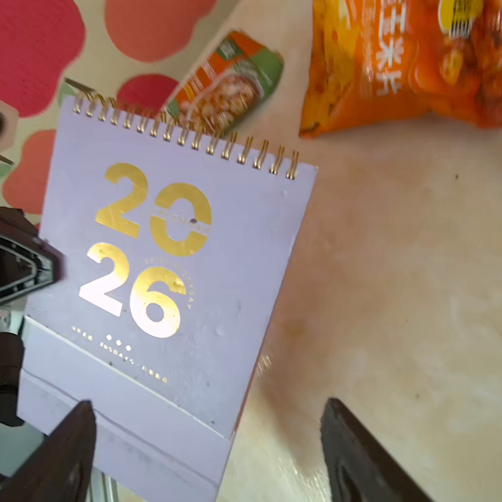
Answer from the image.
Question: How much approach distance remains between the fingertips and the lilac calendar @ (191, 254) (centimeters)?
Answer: Approximately 7.4 cm.

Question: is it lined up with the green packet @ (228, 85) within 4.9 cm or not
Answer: No.

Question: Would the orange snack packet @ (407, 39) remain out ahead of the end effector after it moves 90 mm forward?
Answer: Yes.

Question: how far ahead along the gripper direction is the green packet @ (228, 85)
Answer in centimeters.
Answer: About 34.9 cm.

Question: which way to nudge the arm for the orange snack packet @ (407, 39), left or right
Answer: right

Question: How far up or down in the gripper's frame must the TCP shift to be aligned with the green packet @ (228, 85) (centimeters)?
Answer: Up 6.4 cm.

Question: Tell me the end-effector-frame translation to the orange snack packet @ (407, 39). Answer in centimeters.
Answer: Right 12.9 cm, then up 9.9 cm, then forward 18.0 cm.

